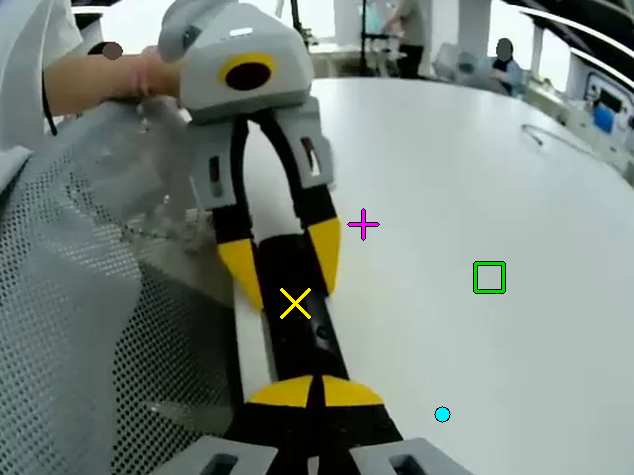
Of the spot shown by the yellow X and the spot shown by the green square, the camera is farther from the spot shown by the green square.
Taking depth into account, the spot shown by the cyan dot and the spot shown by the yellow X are one hundred thirteen millimetres apart.
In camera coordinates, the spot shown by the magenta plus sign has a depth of two hundred twenty-two millimetres.
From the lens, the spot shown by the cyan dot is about one hundred eleven millimetres away.
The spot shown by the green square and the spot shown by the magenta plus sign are one hundred eighteen millimetres apart.
